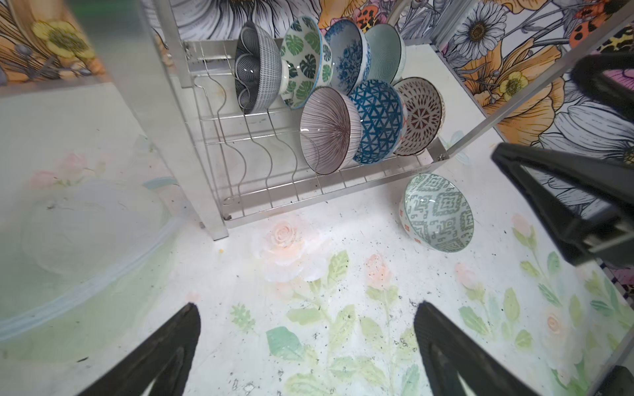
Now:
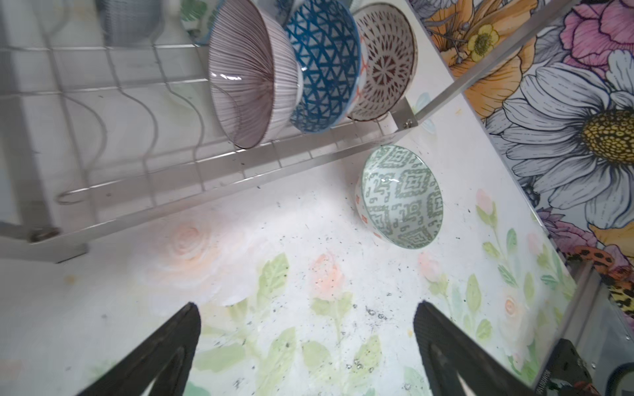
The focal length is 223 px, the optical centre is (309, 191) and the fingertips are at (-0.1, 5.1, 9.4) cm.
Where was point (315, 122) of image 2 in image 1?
[368, 157]
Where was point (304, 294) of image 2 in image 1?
[361, 282]
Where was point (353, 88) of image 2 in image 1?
[397, 133]
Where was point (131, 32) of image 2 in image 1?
[263, 107]
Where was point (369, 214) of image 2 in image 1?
[411, 225]
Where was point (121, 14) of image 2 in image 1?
[262, 100]
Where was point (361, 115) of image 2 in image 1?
[403, 151]
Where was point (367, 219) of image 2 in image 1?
[409, 227]
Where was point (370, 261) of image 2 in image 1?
[412, 264]
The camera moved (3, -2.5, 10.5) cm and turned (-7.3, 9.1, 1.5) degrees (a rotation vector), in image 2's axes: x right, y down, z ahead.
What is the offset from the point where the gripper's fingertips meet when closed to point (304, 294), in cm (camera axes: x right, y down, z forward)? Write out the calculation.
Same point in image 1: (361, 282)
Lens distortion: small
With the camera's turn undone = (361, 282) rotated by (7.3, -9.1, -1.5) degrees = (325, 248)
Shift in y = 248 - 294 = -46 px
Pixels from centre = 248 - 191 = 57 px
Depth = (focal length * move down - pixels from centre * move ahead) / shift = (223 * (-2.5) - 57 * 10.5) / (-46) = (-557.5 - 598.5) / (-46) = -1156 / (-46) = 25.1 cm
Right of the camera ~ -0.5 cm
Down from the camera ~ 11.0 cm
From the fingertips = (right, down, depth) - fingertips = (-0.5, 11.0, 25.1) - (-0.1, 5.1, 9.4) = (-0.4, 5.9, 15.7) cm
If I closed now, would that point be between the fingertips? no
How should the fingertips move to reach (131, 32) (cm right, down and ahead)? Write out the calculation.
Same point in image 1: (263, 107)
Lens distortion: small
With the camera's turn undone = (263, 107) rotated by (7.3, -9.1, -1.5) degrees = (217, 69)
Shift in x = 217 - 131 = 86 px
Pixels from centre = 217 - 309 = -92 px
Depth = (focal length * move right - pixels from centre * move ahead) / shift = (223 * 3 - (-92) * 10.5) / 86 = (669 - (-966)) / 86 = 1635 / 86 = 19.0 cm
Right of the camera ~ -15.1 cm
Down from the camera ~ -12.6 cm
From the fingertips = (right, down, depth) - fingertips = (-15.1, -12.6, 19.0) - (-0.1, 5.1, 9.4) = (-15.0, -17.7, 9.6) cm
If I closed now, would that point be between the fingertips? no
